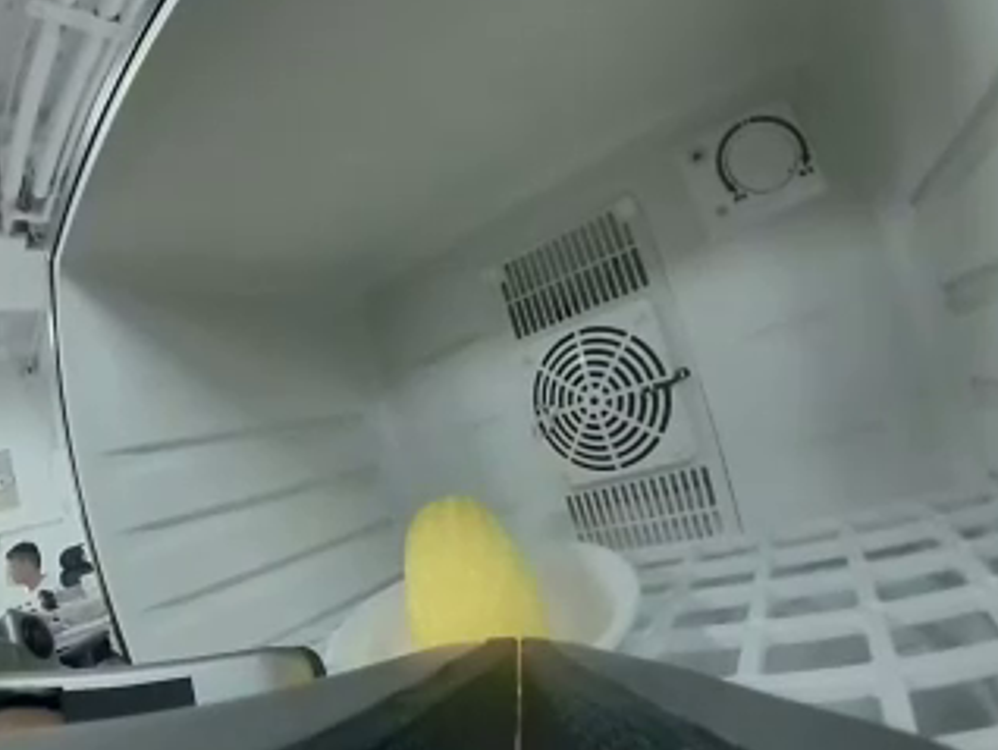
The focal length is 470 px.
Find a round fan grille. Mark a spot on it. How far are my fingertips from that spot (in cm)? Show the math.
Where the fingertips would meet: at (491, 627), depth ≈ 10.7 cm
Round fan grille: at (610, 393), depth ≈ 25.7 cm
Ahead = object depth − fingertip depth = 25.7 − 10.7 = 15.0 cm
Right of the fingertips ≈ 5.6 cm
Down from the fingertips ≈ -5.9 cm
Total distance = √(ahead² + right² + down²) = √(15.0² + 5.6² + (-5.9)²) = 17.1 cm
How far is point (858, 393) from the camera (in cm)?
19.6
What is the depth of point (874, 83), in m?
0.14
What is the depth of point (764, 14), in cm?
14.9
